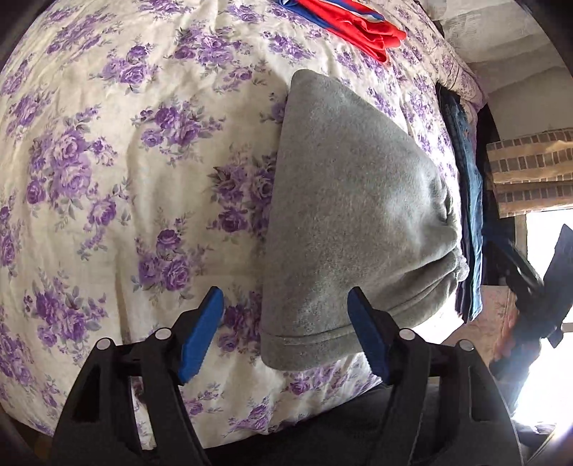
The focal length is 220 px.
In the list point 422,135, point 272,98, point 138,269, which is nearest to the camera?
point 138,269

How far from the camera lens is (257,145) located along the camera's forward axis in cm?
16.7

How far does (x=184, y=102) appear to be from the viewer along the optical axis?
0.134 meters

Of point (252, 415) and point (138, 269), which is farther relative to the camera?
point (252, 415)

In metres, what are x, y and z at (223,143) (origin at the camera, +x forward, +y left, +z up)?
(0.152, 0.046, 0.069)

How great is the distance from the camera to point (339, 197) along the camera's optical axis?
5.40 inches

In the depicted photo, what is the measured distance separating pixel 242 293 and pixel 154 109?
153 millimetres

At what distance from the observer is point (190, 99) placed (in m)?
0.137

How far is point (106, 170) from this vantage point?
0.338 ft

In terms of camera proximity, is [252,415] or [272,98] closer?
[252,415]

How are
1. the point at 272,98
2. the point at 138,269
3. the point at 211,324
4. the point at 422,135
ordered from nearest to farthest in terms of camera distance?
the point at 211,324
the point at 138,269
the point at 272,98
the point at 422,135

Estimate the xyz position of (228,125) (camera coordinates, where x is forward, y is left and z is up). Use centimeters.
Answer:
(15.4, 4.4, 8.6)

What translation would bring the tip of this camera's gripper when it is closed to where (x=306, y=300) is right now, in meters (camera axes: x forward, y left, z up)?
(-0.001, -0.013, -0.005)

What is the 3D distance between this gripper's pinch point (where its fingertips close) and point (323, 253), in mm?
34

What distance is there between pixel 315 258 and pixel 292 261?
0.014m

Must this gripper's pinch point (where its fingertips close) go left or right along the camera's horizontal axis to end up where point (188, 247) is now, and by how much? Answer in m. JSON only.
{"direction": "left", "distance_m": 0.065}

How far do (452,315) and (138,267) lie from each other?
23.42 inches

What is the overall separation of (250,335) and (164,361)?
0.343ft

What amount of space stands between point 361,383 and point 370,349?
0.199 metres

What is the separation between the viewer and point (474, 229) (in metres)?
0.467

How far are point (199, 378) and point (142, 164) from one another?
156 millimetres

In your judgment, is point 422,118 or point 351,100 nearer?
point 351,100

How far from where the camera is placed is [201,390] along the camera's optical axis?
0.417 feet

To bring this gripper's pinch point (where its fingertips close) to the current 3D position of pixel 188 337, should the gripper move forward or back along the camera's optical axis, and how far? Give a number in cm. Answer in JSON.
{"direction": "back", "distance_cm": 5.9}

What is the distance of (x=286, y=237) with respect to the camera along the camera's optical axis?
134 millimetres

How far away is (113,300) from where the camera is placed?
0.102m

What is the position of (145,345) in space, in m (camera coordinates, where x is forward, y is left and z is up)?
(0.062, 0.051, -0.040)
